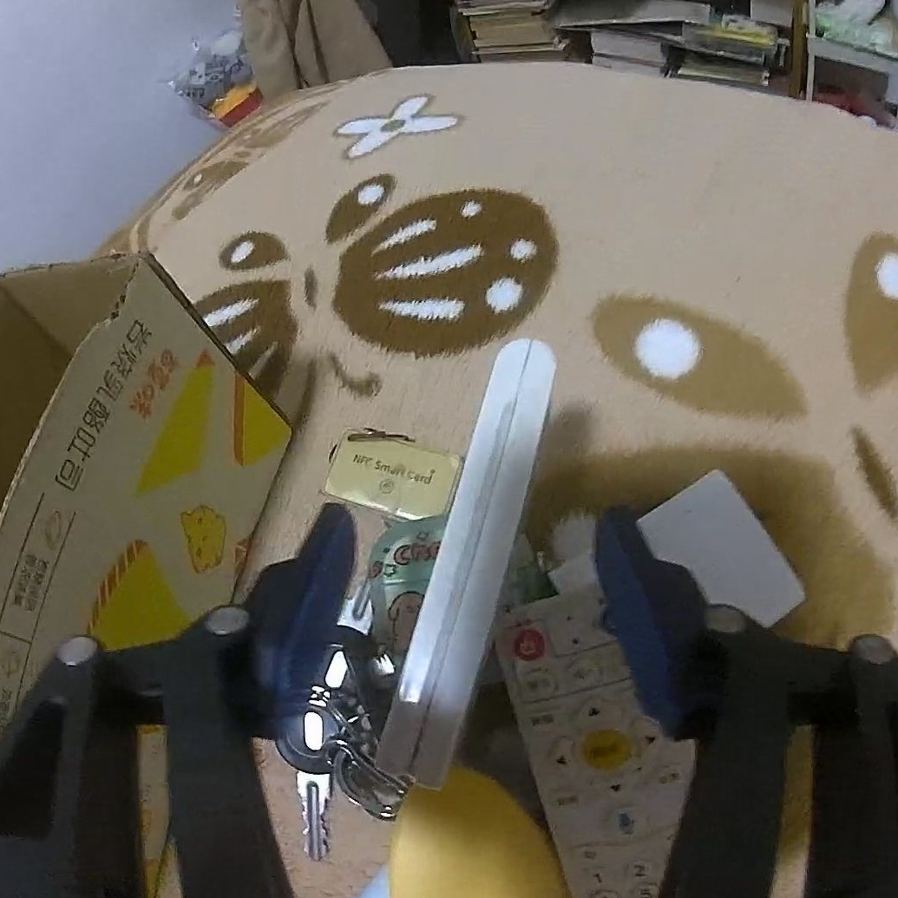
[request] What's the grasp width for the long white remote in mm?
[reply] Looks like 14 millimeters.
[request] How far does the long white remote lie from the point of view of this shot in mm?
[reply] 109 millimeters, roughly.
